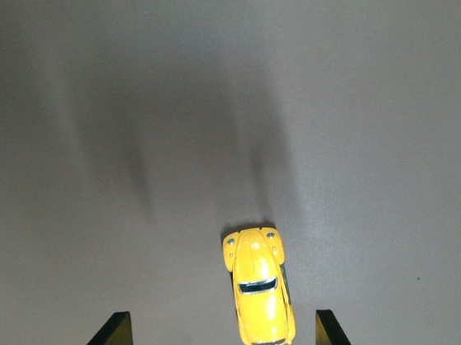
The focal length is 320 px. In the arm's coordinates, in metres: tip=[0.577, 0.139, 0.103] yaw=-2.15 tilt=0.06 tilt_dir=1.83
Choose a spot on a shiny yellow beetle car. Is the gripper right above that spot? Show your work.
Shiny yellow beetle car: pixel (254, 251)
Where the gripper would land: (233, 265)
Error right in the picture ≈ 0.015 m
Error up in the picture ≈ 0.011 m
Picture right, in the arm's axes = (cos(yaw), sin(yaw)) = (cos(-2.15), sin(-2.15)) = (-0.547, -0.837)
Picture up, in the arm's axes = (-sin(yaw), cos(yaw)) = (0.837, -0.547)
Move = error right × picture right + error up × picture up = 0.015 × (-0.547, -0.837) + 0.011 × (0.837, -0.547) = (0.001, -0.019) m
Goal = tip + move = (0.577, 0.139) + (0.001, -0.019) = (0.578, 0.120) m
Length of the move = √(0.001² + (-0.019)²) = 0.019 m
Lined up (within 0.02 m)? 0.019 < 0.02, so yes
